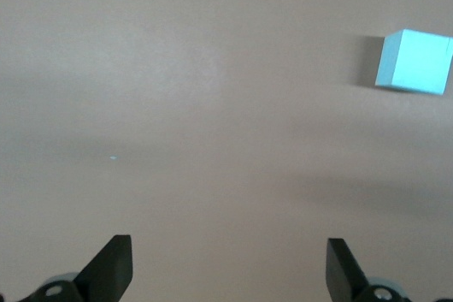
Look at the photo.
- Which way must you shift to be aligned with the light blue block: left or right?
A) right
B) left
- A
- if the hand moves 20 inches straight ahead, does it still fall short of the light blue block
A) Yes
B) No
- B
